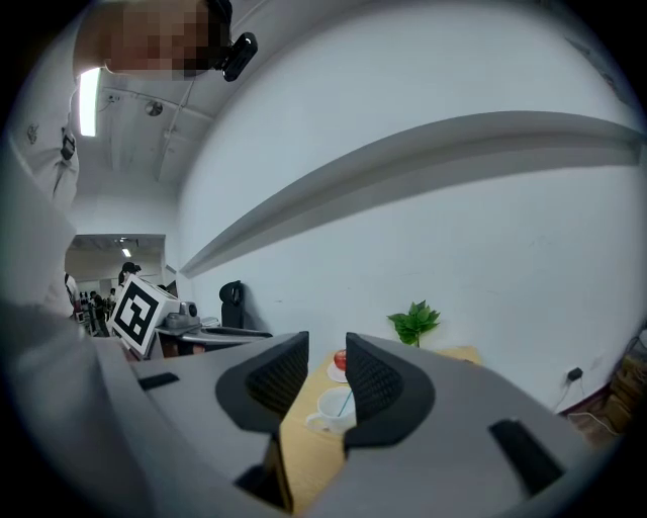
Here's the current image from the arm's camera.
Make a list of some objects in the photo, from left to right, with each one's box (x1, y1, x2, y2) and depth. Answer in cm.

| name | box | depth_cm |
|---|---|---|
| white saucer | [327, 362, 348, 383] | 49.8 |
| red apple | [334, 350, 347, 371] | 50.0 |
| green leafy plant | [388, 300, 440, 348] | 47.5 |

